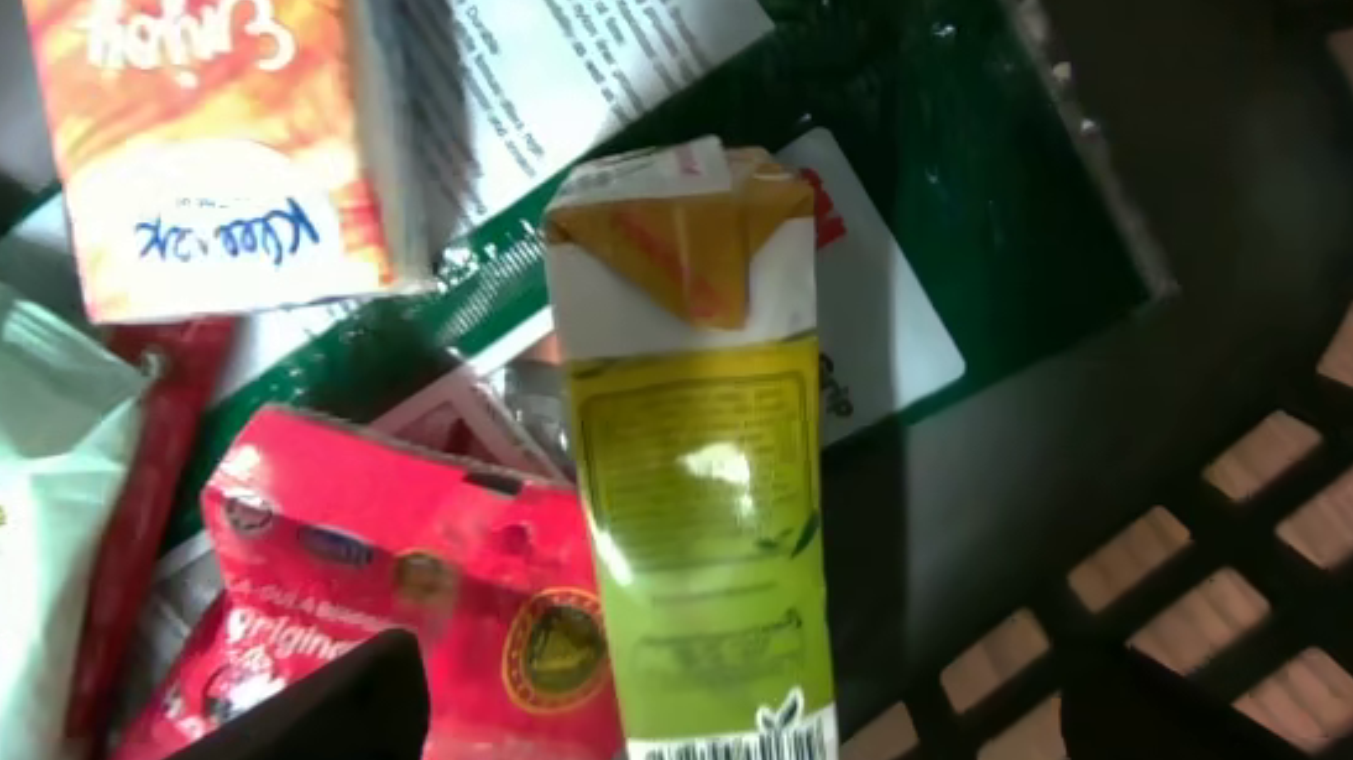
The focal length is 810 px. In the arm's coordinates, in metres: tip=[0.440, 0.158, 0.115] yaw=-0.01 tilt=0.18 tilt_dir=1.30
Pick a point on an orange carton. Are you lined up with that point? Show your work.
Orange carton: pixel (194, 120)
Spot straight below the gripper: (725, 560)
Offset right in the image ≈ -0.082 m
Offset up in the image ≈ 0.064 m
Image right, in the arm's axes = (cos(yaw), sin(yaw)) = (cos(-0.01), sin(-0.01)) = (1.000, -0.010)
Image up, in the arm's axes = (-sin(yaw), cos(yaw)) = (0.010, 1.000)
Move = offset right * image right + offset up * image up = -0.082 * (1.000, -0.010) + 0.064 * (0.010, 1.000) = (-0.081, 0.065) m
New position = tip + move = (0.440, 0.158) + (-0.081, 0.065) = (0.359, 0.223) m
Length of the move = sqrt((-0.081)^2 + 0.065^2) = 0.104 m
Lined up (within 0.02 m)? 0.104 >= 0.02, so no
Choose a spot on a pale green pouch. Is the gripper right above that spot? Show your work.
Pale green pouch: pixel (6, 516)
Spot straight below the gripper: (725, 560)
Offset right in the image ≈ -0.121 m
Offset up in the image ≈ 0.000 m
Image right, in the arm's axes = (cos(yaw), sin(yaw)) = (cos(-0.01), sin(-0.01)) = (1.000, -0.010)
Image up, in the arm's axes = (-sin(yaw), cos(yaw)) = (0.010, 1.000)
Move = offset right * image right + offset up * image up = -0.121 * (1.000, -0.010) + 0.000 * (0.010, 1.000) = (-0.121, 0.001) m
New position = tip + move = (0.440, 0.158) + (-0.121, 0.001) = (0.319, 0.159) m
Length of the move = sqrt((-0.121)^2 + 0.001^2) = 0.121 m
Lined up (within 0.02 m)? 0.121 >= 0.02, so no
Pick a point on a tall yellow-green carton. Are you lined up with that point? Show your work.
Tall yellow-green carton: pixel (698, 516)
Spot straight below the gripper: (725, 560)
Offset right in the image ≈ -0.004 m
Offset up in the image ≈ 0.008 m
Image right, in the arm's axes = (cos(yaw), sin(yaw)) = (cos(-0.01), sin(-0.01)) = (1.000, -0.010)
Image up, in the arm's axes = (-sin(yaw), cos(yaw)) = (0.010, 1.000)
Move = offset right * image right + offset up * image up = -0.004 * (1.000, -0.010) + 0.008 * (0.010, 1.000) = (-0.004, 0.008) m
New position = tip + move = (0.440, 0.158) + (-0.004, 0.008) = (0.436, 0.166) m
Length of the move = sqrt((-0.004)^2 + 0.008^2) = 0.009 m
Lined up (within 0.02 m)? 0.009 < 0.02, so yes
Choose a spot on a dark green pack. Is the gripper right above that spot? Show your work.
Dark green pack: pixel (933, 172)
Spot straight below the gripper: (725, 560)
Offset right in the image ≈ 0.042 m
Offset up in the image ≈ 0.056 m
Image right, in the arm's axes = (cos(yaw), sin(yaw)) = (cos(-0.01), sin(-0.01)) = (1.000, -0.010)
Image up, in the arm's axes = (-sin(yaw), cos(yaw)) = (0.010, 1.000)
Move = offset right * image right + offset up * image up = 0.042 * (1.000, -0.010) + 0.056 * (0.010, 1.000) = (0.043, 0.056) m
New position = tip + move = (0.440, 0.158) + (0.043, 0.056) = (0.483, 0.214) m
Length of the move = sqrt(0.043^2 + 0.056^2) = 0.071 m
Lined up (within 0.02 m)? 0.071 >= 0.02, so no
